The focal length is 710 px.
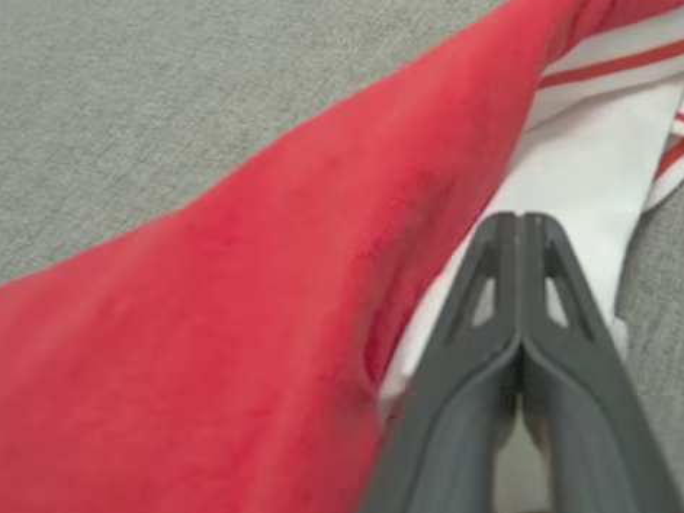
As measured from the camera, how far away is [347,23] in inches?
8.56

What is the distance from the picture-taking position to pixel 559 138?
0.440ft

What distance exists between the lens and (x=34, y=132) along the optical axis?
0.233m

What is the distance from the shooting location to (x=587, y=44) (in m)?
0.135

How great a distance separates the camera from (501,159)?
0.389 ft

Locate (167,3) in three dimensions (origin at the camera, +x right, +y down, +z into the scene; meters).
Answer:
(-0.060, -0.090, 0.259)

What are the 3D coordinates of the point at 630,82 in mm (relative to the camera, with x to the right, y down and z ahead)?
(63, -39, 145)

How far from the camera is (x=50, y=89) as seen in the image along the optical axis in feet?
0.806

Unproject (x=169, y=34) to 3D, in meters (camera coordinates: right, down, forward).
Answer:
(-0.056, -0.074, 0.245)

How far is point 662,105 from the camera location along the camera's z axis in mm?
146

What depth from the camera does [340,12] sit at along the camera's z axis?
22.3 cm

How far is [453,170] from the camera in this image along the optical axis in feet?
0.367
